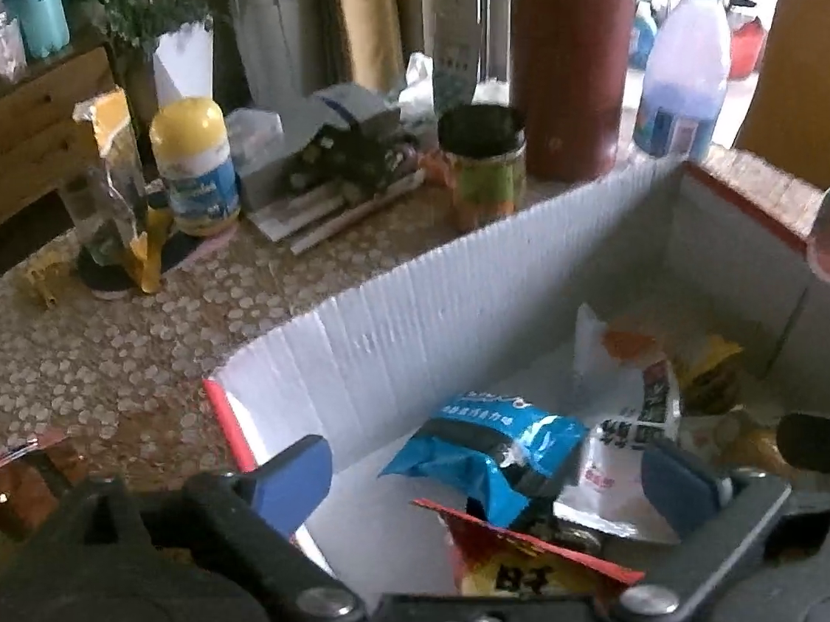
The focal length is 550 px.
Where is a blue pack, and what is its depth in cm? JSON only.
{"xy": [491, 446], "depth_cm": 23.0}
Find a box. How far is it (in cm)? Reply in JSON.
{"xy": [479, 313], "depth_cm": 26.8}
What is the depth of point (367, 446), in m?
0.273
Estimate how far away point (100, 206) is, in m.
0.323
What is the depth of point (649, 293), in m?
0.354
